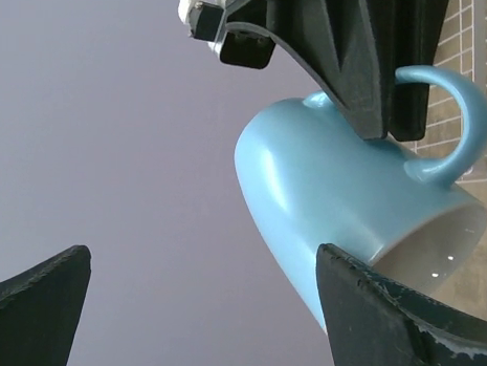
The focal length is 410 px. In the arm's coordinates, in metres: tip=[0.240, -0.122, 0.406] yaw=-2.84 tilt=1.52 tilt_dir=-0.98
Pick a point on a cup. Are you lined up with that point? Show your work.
Cup: at (346, 196)
Going straight down, the gripper lands at: (308, 263)
Offset right in the image ≈ 0.016 m
Offset up in the image ≈ 0.021 m
Image right, in the arm's axes = (cos(yaw), sin(yaw)) = (cos(-2.84), sin(-2.84)) = (-0.955, -0.297)
Image up, in the arm's axes = (-sin(yaw), cos(yaw)) = (0.297, -0.955)
Move = offset right × image right + offset up × image up = 0.016 × (-0.955, -0.297) + 0.021 × (0.297, -0.955) = (-0.009, -0.025) m
Target = tip + move = (0.240, -0.122) + (-0.009, -0.025) = (0.231, -0.147) m
Length of the move = √((-0.009)² + (-0.025)²) = 0.027 m
Lined up (within 0.02 m)? 0.027 ≥ 0.02, so no
